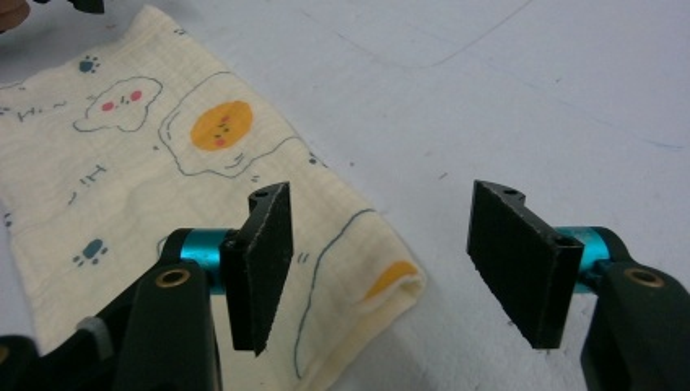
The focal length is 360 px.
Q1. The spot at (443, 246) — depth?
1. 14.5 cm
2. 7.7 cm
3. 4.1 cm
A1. 1

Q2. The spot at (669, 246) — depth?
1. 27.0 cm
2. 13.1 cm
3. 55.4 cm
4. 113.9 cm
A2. 2

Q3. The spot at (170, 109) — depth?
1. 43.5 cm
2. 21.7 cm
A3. 2

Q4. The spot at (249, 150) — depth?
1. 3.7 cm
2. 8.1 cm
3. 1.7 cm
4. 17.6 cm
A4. 4

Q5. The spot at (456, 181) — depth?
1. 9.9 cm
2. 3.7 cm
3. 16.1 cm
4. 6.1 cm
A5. 3

